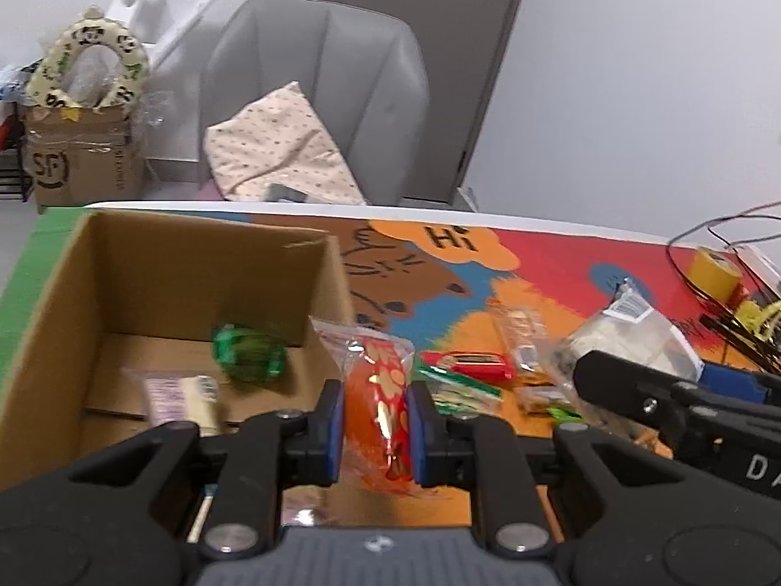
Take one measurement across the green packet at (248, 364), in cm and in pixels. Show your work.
Actual size ~ 3.5 cm
Edges: (247, 385), (251, 328)
Size in pixels = sqrt((251 - 247)**2 + (385 - 328)**2) = 57 px
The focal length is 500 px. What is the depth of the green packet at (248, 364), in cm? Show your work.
Distance = focal length * actual size / size in pixels = 500 * 3.5 / 57 = 30.7 cm
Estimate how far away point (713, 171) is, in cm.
94.2
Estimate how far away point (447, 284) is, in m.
0.46
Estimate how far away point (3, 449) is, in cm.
14.0
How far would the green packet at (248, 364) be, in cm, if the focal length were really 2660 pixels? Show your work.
Distance = focal length * actual size / size in pixels = 2660 * 3.5 / 57 = 163.3 cm
